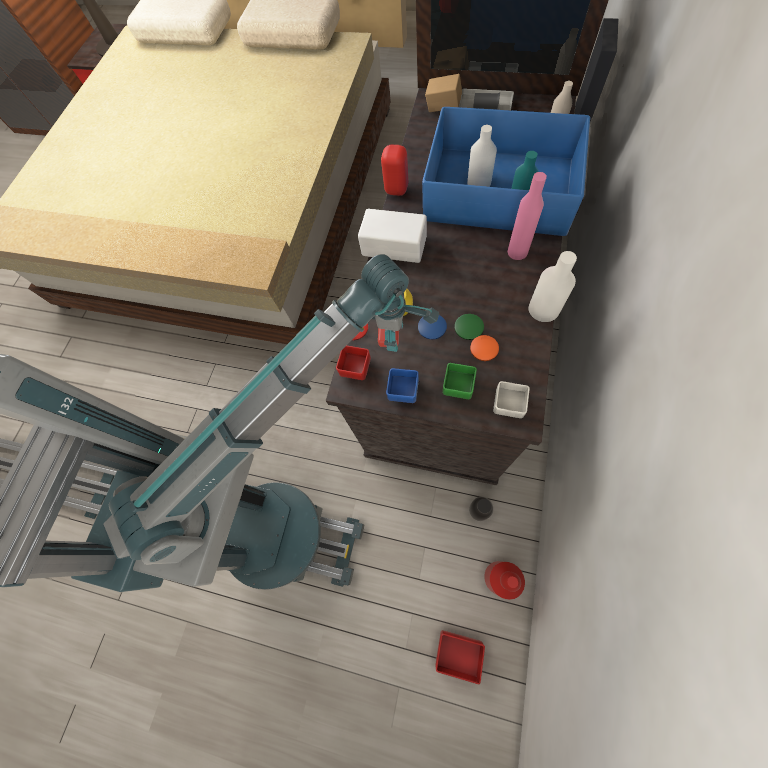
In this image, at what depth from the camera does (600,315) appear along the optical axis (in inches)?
63.02

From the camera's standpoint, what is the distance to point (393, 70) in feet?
10.725

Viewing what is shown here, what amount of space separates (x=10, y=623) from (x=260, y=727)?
132.5 cm

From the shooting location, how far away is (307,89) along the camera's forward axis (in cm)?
234.3

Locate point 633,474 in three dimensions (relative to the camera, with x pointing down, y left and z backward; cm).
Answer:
(23.5, -64.7, -108.3)

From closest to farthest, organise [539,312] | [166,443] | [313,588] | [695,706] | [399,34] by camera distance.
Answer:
[695,706] → [166,443] → [539,312] → [313,588] → [399,34]

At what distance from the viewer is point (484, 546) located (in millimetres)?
1918

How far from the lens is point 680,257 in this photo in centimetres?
104.0

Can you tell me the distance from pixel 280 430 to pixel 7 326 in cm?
201.5

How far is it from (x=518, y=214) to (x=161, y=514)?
4.180 ft

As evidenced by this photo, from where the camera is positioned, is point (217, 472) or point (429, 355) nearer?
point (217, 472)

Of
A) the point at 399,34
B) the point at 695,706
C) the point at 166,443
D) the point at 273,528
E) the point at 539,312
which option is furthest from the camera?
the point at 399,34

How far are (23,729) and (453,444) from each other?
2.254 m

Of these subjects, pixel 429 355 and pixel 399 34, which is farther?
pixel 399 34

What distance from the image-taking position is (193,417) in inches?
90.88

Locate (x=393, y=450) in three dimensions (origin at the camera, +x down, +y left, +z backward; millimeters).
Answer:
(297, -42, -1863)

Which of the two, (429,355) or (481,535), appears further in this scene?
(481,535)

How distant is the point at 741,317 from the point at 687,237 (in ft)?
1.189

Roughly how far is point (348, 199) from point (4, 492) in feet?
7.309

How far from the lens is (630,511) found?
1062 mm

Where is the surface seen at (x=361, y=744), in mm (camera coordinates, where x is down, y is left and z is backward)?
(1456, 91, -1686)

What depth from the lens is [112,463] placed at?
979mm

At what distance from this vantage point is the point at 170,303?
2.278 meters
